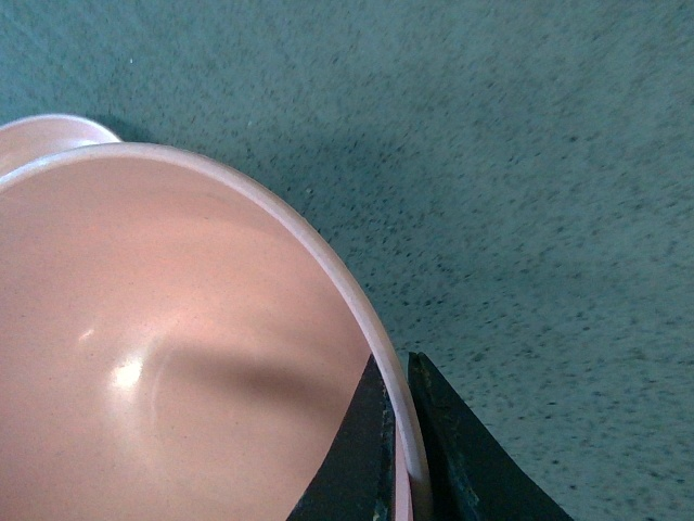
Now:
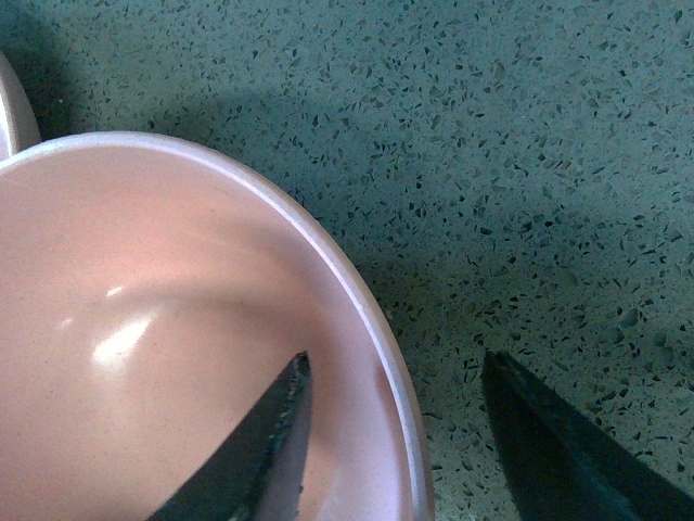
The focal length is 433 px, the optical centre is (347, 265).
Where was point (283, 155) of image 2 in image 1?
hidden
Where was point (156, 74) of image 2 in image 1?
hidden
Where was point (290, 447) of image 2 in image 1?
on the gripper
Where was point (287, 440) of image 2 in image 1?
on the gripper
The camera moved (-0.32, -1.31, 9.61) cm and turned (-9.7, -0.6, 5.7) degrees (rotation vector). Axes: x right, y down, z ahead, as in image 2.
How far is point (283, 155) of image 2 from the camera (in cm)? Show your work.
Same point in image 1: hidden, so can't triangulate
Depth by eye ~ 13.8 cm
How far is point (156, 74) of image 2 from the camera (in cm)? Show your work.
Same point in image 1: hidden, so can't triangulate
Depth by eye ~ 15.4 cm
